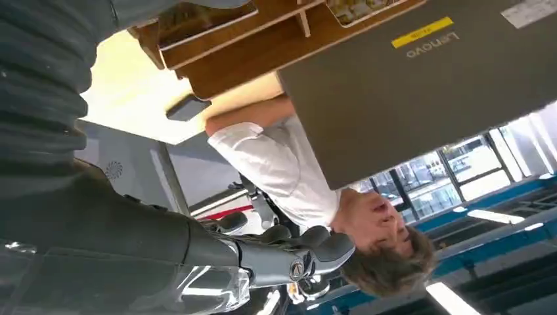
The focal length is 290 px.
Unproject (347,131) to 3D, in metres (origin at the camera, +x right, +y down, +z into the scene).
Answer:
(0.084, -0.034, 0.348)

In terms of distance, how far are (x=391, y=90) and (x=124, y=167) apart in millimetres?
1380

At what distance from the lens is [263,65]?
0.229m

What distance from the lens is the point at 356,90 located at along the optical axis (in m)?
0.371

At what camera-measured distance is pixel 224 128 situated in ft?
2.110

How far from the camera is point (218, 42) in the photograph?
19.1 cm

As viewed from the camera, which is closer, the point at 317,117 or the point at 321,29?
the point at 321,29

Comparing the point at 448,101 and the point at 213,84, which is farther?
the point at 448,101

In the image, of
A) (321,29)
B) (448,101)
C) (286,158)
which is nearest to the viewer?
(321,29)

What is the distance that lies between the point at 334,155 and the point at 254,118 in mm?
372

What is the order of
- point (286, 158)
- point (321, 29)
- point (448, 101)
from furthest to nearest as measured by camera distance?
1. point (286, 158)
2. point (448, 101)
3. point (321, 29)

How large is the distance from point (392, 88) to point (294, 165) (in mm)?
349

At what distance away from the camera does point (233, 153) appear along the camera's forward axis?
64.3cm

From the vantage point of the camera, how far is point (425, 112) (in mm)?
326

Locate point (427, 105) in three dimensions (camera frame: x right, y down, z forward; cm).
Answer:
(17.3, -6.2, 32.8)

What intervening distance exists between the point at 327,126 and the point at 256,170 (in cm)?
32.4

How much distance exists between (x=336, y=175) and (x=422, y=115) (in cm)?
12.0

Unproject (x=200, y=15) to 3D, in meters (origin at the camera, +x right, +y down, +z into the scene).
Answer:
(-0.047, -0.086, 0.168)

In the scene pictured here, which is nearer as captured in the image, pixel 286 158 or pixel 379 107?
pixel 379 107

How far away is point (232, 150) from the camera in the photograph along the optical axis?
640mm

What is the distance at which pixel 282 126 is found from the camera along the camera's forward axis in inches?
28.22

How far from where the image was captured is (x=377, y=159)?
0.315 meters

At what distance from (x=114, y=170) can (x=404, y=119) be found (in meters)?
1.392
